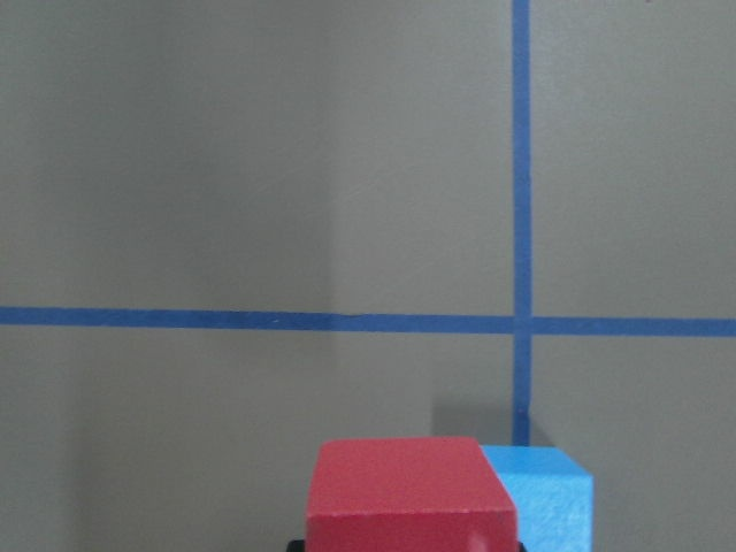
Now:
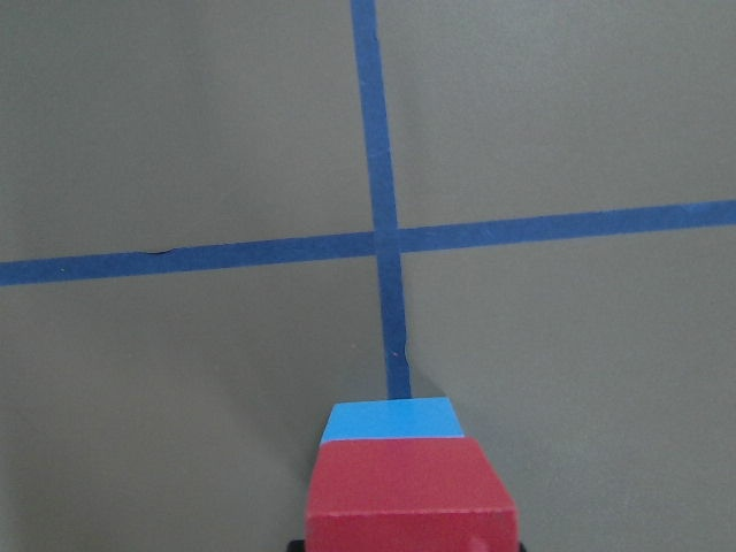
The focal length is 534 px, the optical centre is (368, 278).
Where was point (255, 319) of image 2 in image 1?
[418, 373]
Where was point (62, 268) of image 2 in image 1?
[276, 320]
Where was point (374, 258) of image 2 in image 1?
[512, 336]
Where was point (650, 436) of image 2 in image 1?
[707, 491]
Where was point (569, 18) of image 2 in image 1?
[667, 179]
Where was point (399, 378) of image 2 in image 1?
[521, 430]
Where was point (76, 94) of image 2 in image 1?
[303, 194]
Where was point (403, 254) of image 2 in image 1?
[533, 336]
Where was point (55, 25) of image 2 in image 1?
[294, 142]
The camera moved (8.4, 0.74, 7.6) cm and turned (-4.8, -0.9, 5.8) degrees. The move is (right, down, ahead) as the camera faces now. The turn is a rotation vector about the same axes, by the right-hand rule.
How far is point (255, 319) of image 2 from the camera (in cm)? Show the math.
Match in image 1: (418, 373)
Lens distortion: small
Without the rotation = (418, 373) rotated by (4.8, 0.9, -5.8) degrees = (433, 322)
Disparity in x = 433 - 255 = 178 px
Pixels from centre = 433 - 368 = 65 px
Depth = (focal length · move right - pixels from centre · move ahead) / disparity = (534 · 8.4 - 65 · 7.6) / 178 = (4485.6 - 494) / 178 = 3991.6 / 178 = 22.4 cm
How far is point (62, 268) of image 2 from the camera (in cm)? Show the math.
Match in image 1: (276, 320)
Lens distortion: small
Without the rotation = (276, 320) rotated by (4.8, 0.9, -5.8) degrees = (287, 284)
Disparity in x = 287 - 62 = 225 px
Pixels from centre = 287 - 368 = -81 px
Depth = (focal length · move right - pixels from centre · move ahead) / disparity = (534 · 8.4 - (-81) · 7.6) / 225 = (4485.6 - (-615.6)) / 225 = 5101.2 / 225 = 22.7 cm
